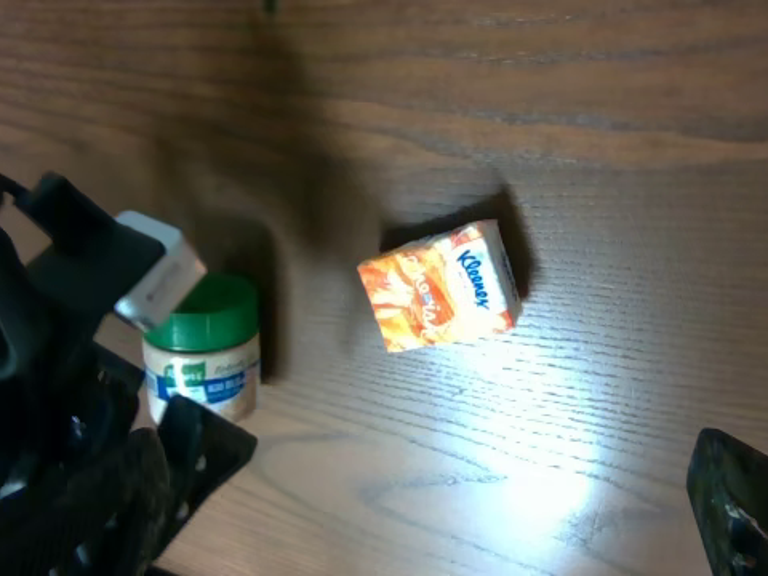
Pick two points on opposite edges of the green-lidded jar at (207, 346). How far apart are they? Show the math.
Actual span ≈ 6.2 cm
Edges: (143, 348), (258, 346)
Span in pixels = sqrt((258 - 143)^2 + (348 - 346)^2) = 115 px
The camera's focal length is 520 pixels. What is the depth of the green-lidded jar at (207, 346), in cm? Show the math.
Distance = focal length * actual span / span in pixels = 520 * 6.2 / 115 = 28.0 cm
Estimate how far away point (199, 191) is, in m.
0.33
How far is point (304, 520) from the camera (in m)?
0.39
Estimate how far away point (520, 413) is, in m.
0.29
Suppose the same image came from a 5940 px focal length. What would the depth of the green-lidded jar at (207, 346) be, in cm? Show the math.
Distance = focal length * actual span / span in pixels = 5940 * 6.2 / 115 = 320.2 cm
